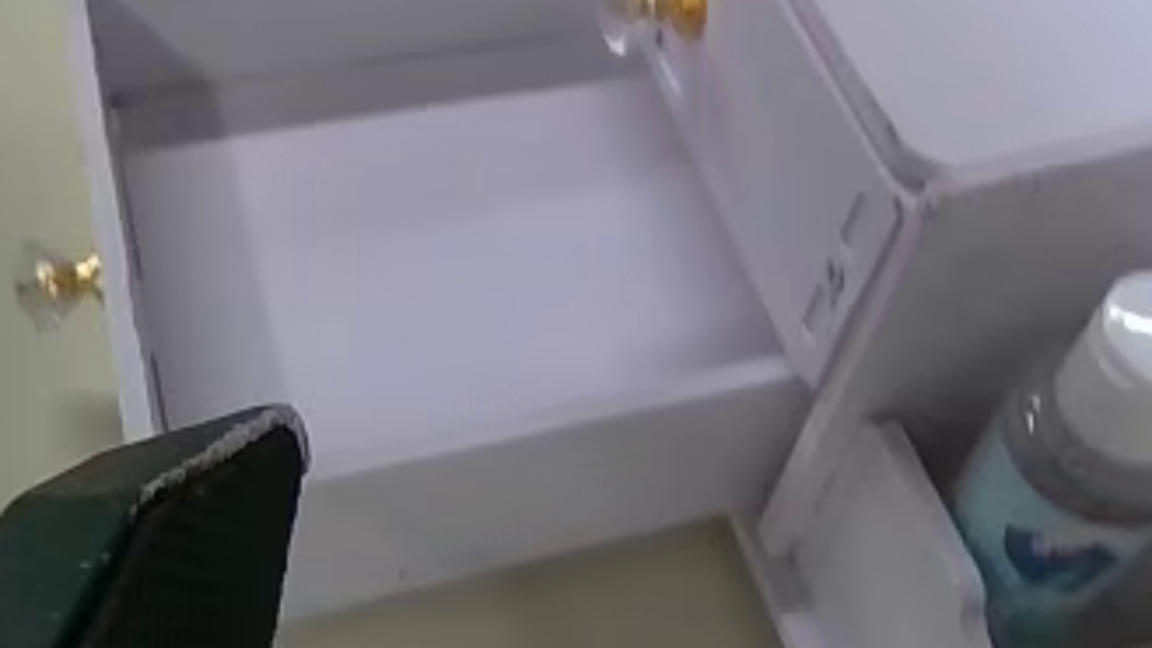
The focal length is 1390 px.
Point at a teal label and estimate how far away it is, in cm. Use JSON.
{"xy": [1045, 558], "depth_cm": 22.4}
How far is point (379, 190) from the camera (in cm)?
33.0
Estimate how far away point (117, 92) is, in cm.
32.1
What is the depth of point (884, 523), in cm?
24.3
